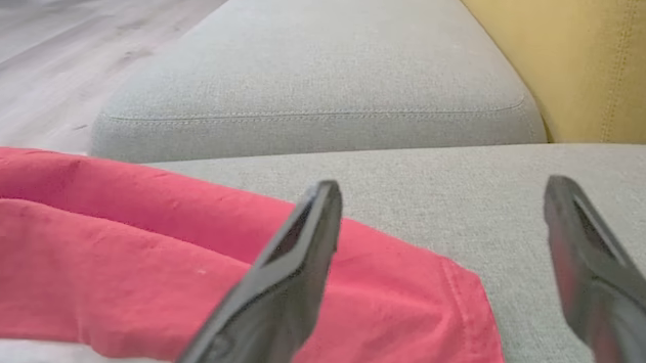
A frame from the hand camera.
[request] What's the range from the camera to the spot at (x=321, y=56) (cm)? Roughly is fine. Just the number.
[reply] 68
[request] farther from camera: the spot at (x=625, y=344) than the spot at (x=273, y=165)?
[reply] No
[request] Which is farther from the spot the photo was taken from, the spot at (x=432, y=45) or the spot at (x=455, y=91)?
[reply] spot at (x=432, y=45)
[request] I need to know which of the spot at (x=161, y=15) and the spot at (x=467, y=82) is farther from the camera.
[reply] spot at (x=161, y=15)
[request] I need the actual distance from the spot at (x=432, y=45) to the spot at (x=455, y=91), not the on-screen one. Use cm. Roughly is fine. Just the number.
[reply] 15
